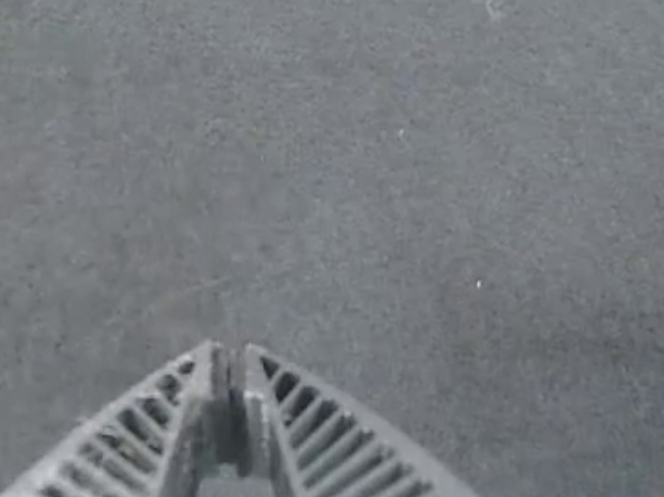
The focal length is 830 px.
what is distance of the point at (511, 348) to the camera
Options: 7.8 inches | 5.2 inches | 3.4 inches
7.8 inches
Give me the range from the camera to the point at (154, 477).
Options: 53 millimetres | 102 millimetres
102 millimetres
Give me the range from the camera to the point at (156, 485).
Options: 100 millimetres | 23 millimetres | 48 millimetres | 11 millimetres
100 millimetres
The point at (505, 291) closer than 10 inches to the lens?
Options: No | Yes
Yes
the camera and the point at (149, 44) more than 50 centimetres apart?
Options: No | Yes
No
